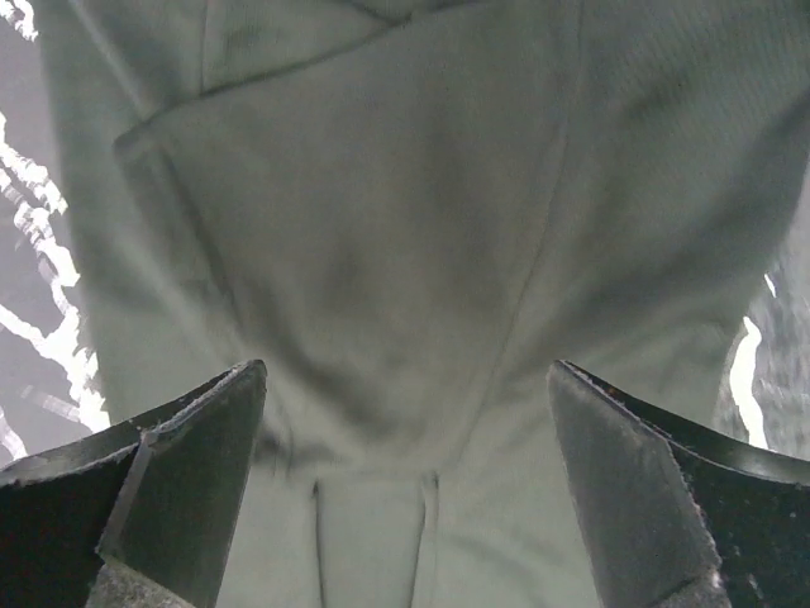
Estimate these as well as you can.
**In the approach direction, what's the distance between the fingertips and the fabric at [411, 203]?**
54 millimeters

**Give the horizontal offset in the image from the fingertips to the fabric at [411, 203].**
3 millimeters to the right

